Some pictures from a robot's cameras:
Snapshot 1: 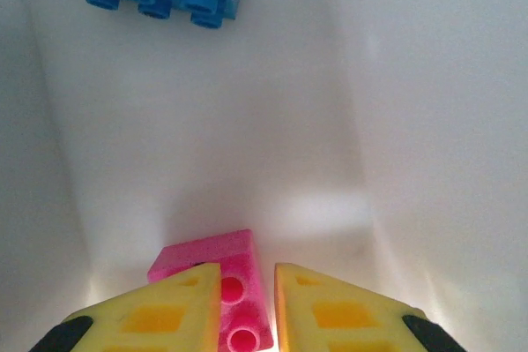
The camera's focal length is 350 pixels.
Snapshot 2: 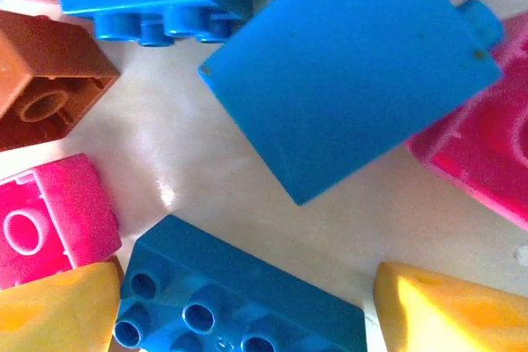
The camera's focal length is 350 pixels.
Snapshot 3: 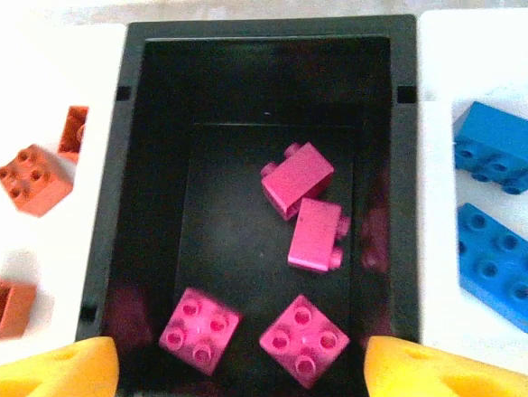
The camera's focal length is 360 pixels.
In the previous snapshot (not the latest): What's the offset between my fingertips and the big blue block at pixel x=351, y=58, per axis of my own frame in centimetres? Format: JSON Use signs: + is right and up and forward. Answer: {"right_cm": 1.6, "up_cm": 6.1, "forward_cm": -1.2}
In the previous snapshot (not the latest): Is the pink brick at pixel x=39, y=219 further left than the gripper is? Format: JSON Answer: {"estimate": true}
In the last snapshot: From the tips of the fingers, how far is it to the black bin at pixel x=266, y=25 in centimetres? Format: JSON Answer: {"estimate_cm": 12.7}
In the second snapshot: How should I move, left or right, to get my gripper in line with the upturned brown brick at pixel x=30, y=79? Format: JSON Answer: {"estimate": "left"}
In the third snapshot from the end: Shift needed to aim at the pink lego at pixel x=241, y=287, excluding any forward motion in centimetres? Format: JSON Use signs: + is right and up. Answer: {"right_cm": -0.2, "up_cm": -0.1}
